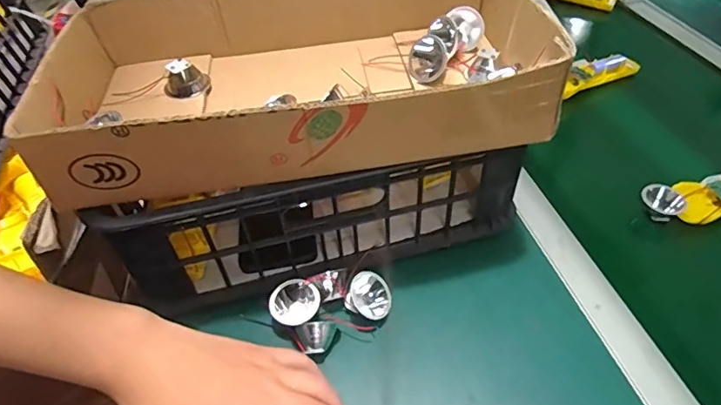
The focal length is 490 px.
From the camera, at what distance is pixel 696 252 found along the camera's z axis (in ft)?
2.981

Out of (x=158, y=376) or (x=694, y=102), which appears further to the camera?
(x=694, y=102)

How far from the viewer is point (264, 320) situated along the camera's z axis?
1.541 ft

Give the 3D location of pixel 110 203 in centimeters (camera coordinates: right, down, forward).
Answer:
(-19.5, 0.0, 39.0)

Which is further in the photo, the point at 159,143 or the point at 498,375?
the point at 498,375

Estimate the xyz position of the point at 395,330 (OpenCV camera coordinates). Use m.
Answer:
(0.033, 0.118, 0.462)

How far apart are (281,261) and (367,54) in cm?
23.2

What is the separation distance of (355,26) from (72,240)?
1.364ft

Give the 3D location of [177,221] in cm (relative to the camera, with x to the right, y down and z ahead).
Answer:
(-14.6, 1.5, 39.9)

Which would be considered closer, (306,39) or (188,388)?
(188,388)

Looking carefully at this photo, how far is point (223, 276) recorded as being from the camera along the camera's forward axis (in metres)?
0.482

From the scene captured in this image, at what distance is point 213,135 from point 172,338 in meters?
0.139

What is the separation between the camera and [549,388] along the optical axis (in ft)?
1.356

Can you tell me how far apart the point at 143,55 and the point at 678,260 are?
97.4 cm

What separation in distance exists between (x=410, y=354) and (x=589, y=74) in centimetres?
50.0

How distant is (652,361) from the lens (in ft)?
1.414

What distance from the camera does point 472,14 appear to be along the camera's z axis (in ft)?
1.664

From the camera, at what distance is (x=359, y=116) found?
0.361 metres

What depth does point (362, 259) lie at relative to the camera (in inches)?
19.67

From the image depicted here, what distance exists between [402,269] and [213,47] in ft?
1.015

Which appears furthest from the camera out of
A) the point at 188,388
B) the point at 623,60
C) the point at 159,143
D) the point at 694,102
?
the point at 694,102

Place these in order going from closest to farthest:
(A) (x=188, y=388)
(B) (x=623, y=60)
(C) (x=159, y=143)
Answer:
1. (A) (x=188, y=388)
2. (C) (x=159, y=143)
3. (B) (x=623, y=60)

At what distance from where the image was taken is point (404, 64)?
494 millimetres
